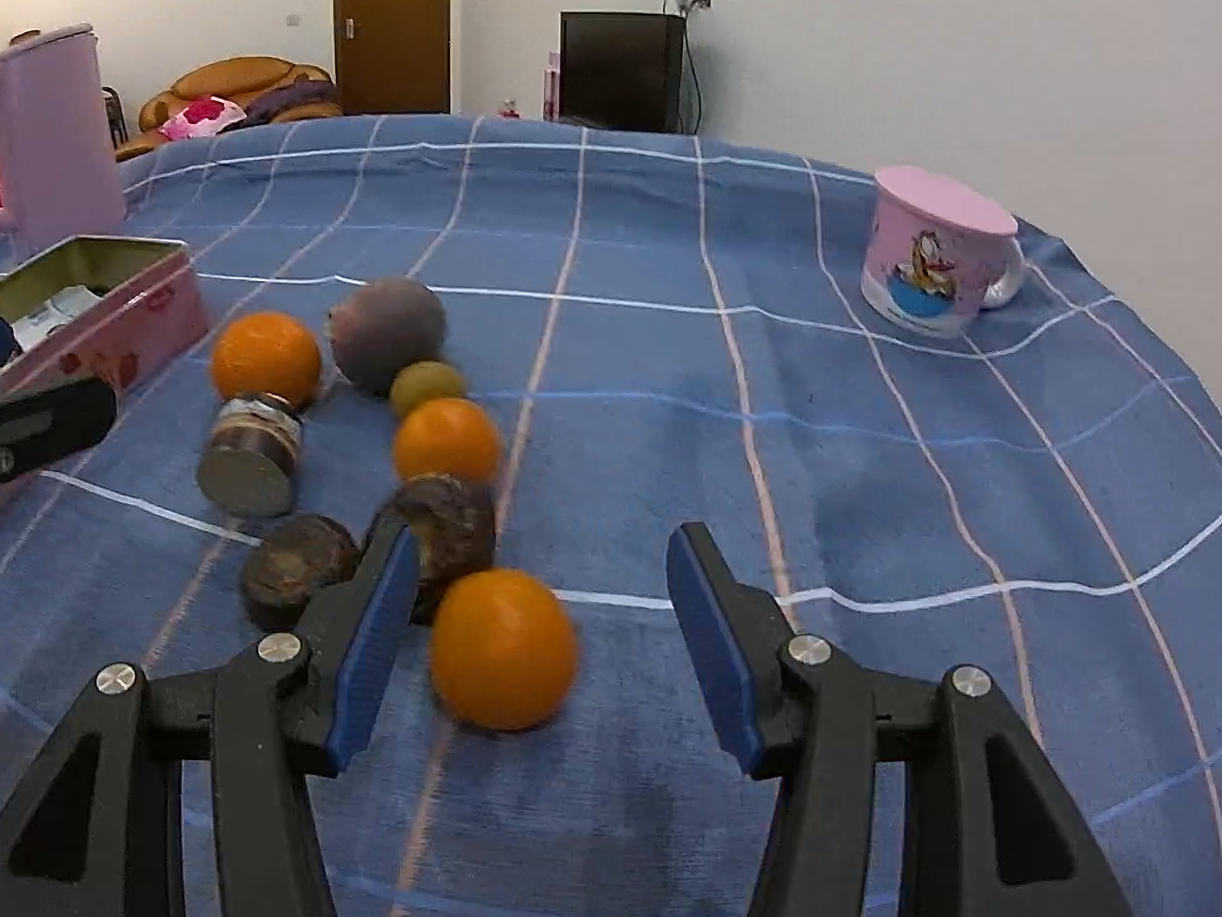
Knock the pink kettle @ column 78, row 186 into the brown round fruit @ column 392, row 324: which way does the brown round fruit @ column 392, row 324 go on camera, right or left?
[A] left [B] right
[B]

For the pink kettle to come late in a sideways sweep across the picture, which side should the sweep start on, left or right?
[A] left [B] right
[B]

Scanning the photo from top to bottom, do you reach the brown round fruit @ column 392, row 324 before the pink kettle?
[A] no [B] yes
[A]

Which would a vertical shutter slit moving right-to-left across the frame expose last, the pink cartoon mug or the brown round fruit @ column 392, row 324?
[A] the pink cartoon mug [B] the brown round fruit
[B]

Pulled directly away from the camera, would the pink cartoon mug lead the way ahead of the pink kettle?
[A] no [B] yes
[A]

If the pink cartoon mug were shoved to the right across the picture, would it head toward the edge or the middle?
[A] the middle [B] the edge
[B]

